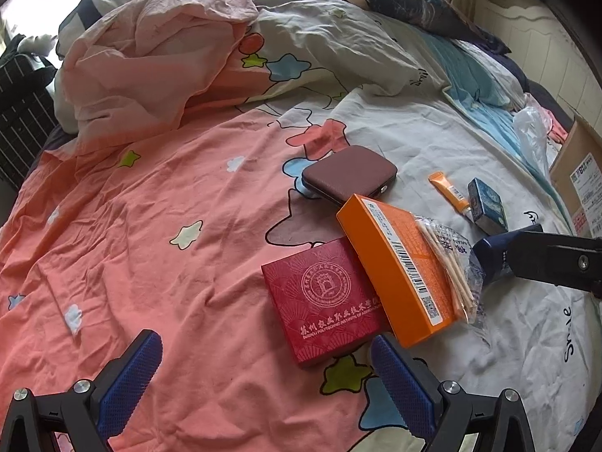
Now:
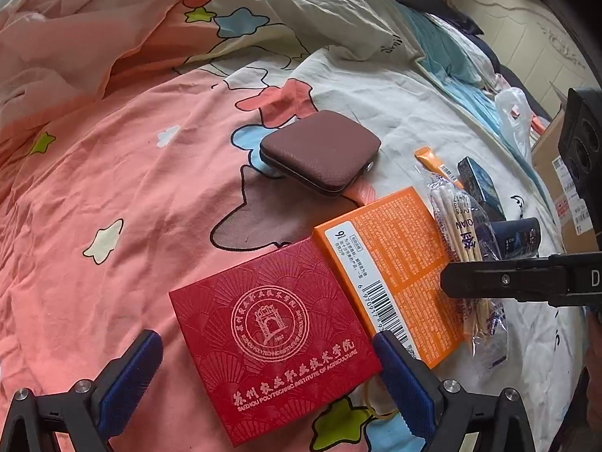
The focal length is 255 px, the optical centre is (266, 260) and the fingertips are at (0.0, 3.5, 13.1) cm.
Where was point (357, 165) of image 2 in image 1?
[371, 188]
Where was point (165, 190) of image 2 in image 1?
[235, 202]
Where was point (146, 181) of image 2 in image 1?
[221, 195]
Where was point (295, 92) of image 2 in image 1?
[331, 131]
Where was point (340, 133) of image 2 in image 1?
[364, 164]
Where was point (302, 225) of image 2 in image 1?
[329, 231]
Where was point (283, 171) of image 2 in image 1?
[318, 193]
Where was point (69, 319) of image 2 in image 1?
[154, 284]
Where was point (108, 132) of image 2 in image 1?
[187, 157]
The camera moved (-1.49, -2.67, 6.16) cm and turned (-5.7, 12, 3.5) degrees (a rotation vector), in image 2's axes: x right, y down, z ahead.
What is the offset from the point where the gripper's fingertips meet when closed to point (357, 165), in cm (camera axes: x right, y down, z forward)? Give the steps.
Same point in image 1: (371, 188)
Lens distortion: too large to triangulate
Depth by eye ≈ 15.1 cm
Right of the camera ≈ 6.0 cm
Down from the camera ≈ -6.2 cm
Offset = (right, down, depth) - fingertips = (6.0, -6.2, 15.1) - (0.0, 3.5, 13.1) = (6.0, -9.7, 2.0) cm
Would closing now pinch that exact spot? no
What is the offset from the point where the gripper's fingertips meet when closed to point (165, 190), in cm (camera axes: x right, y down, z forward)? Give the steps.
Same point in image 1: (235, 202)
Lens distortion: too large to triangulate
Depth by eye ≈ 14.5 cm
Right of the camera ≈ -6.3 cm
Down from the camera ≈ -4.3 cm
Offset = (right, down, depth) - fingertips = (-6.3, -4.3, 14.5) - (0.0, 3.5, 13.1) = (-6.3, -7.8, 1.4) cm
Would closing now pinch that exact spot? no
